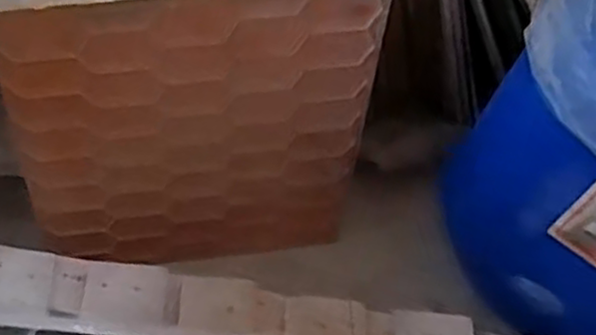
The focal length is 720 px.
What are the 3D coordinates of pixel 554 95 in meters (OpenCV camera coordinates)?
(0.191, -0.056, 0.575)

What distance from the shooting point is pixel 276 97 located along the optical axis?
0.705m

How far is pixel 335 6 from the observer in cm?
62.8

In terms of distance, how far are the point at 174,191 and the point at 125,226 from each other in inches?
3.20

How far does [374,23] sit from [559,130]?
0.577ft

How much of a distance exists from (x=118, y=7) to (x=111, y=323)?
1.153 ft

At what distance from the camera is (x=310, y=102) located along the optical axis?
71.5cm

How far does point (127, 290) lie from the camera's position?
0.769m

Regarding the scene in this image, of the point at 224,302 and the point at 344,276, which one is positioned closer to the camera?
the point at 224,302

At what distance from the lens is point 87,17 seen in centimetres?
57.6

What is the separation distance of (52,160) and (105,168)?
56 mm

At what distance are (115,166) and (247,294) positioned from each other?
0.194m

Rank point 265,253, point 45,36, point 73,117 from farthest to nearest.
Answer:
point 265,253 → point 73,117 → point 45,36

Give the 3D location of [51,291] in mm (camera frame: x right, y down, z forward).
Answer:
(-265, 134, 761)

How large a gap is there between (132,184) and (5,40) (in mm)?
235

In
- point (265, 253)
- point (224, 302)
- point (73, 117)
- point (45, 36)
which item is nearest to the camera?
point (45, 36)

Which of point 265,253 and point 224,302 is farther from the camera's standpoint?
point 265,253

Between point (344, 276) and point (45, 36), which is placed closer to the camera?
point (45, 36)

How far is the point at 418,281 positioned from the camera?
36.55 inches

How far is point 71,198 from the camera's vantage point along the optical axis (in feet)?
2.497

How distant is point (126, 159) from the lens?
2.395 feet

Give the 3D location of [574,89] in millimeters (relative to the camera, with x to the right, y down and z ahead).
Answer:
(200, -59, 560)

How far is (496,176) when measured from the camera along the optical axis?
69.5cm
